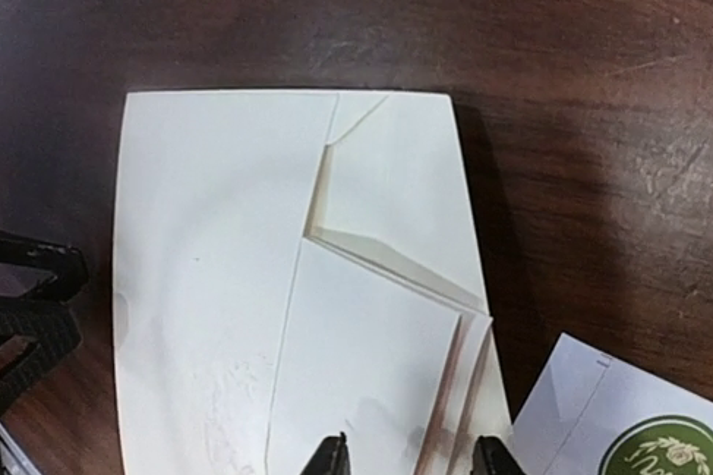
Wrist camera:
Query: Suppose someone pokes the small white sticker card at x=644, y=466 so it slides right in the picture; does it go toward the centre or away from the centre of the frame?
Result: Away from the centre.
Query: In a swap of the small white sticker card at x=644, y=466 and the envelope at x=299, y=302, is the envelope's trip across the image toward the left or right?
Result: Right.
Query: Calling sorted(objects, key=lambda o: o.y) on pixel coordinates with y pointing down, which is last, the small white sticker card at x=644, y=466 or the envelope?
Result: The small white sticker card.
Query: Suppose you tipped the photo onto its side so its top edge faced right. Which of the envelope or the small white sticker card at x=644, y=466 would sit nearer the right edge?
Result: The envelope.
